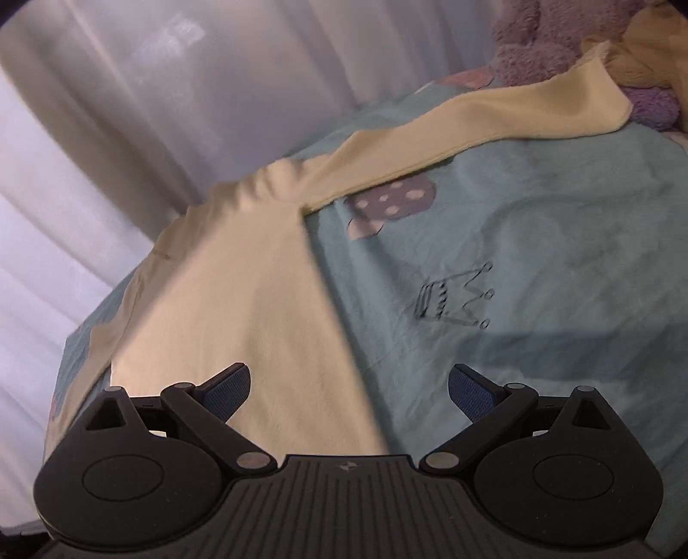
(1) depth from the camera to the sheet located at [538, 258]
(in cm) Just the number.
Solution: 19.0
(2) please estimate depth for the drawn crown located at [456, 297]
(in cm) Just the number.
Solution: 21.4
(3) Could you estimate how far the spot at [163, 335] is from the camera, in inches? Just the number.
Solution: 14.0
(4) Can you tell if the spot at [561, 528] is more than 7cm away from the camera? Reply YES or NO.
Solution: NO
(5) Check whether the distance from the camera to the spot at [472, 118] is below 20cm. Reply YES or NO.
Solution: NO
